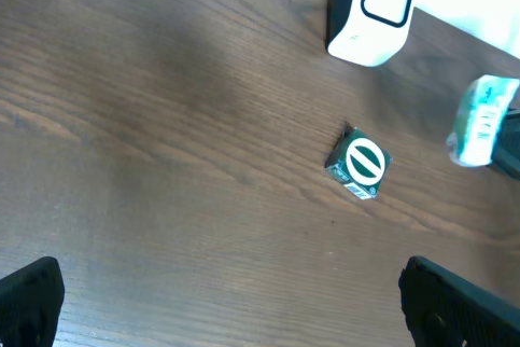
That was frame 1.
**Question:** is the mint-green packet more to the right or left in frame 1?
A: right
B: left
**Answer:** A

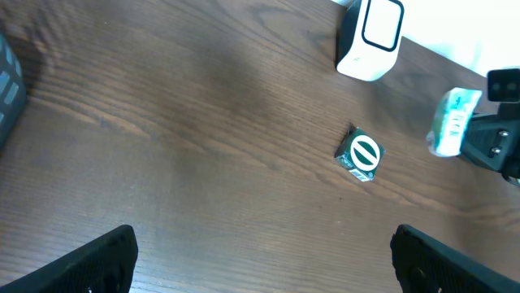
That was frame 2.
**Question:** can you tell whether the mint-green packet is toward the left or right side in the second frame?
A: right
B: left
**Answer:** A

